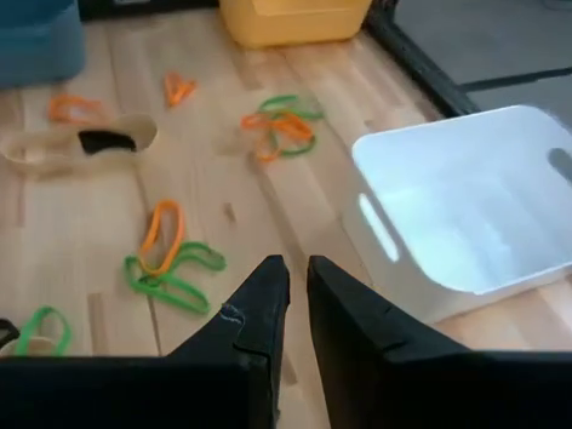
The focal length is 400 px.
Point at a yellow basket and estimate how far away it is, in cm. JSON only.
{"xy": [270, 18], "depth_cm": 48.0}
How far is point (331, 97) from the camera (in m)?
0.464
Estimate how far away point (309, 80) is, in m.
0.482
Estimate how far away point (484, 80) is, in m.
1.963
